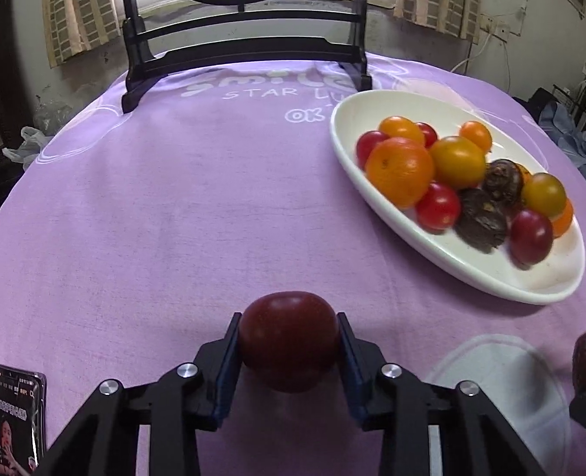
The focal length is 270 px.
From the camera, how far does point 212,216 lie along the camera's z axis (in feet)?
0.553

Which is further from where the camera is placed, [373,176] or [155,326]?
[373,176]

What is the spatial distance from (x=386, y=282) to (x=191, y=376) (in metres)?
0.111

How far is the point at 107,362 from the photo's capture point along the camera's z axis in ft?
0.346

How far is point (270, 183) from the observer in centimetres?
18.8

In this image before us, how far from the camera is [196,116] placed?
0.827 ft

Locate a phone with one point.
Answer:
(16, 429)

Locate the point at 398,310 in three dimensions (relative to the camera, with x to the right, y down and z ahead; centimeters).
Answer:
(5.7, 3.8, 13.1)

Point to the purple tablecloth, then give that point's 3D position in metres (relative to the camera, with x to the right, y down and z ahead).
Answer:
(183, 208), at (-0.075, -0.021, 0.172)

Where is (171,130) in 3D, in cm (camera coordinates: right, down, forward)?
(-12.1, -11.0, 23.5)

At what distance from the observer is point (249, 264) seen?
0.483ft

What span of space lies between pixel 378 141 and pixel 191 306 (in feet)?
0.507

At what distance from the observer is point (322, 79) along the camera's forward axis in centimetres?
32.6

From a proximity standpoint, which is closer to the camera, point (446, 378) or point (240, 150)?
point (446, 378)

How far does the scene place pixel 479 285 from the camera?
0.347 feet

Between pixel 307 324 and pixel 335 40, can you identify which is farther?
pixel 335 40

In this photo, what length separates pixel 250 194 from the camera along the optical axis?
181mm

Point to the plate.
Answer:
(487, 273)

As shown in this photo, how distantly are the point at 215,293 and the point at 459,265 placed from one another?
0.124 metres

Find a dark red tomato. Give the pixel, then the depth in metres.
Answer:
[289,338], 0.089 metres

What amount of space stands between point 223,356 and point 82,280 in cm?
12.5
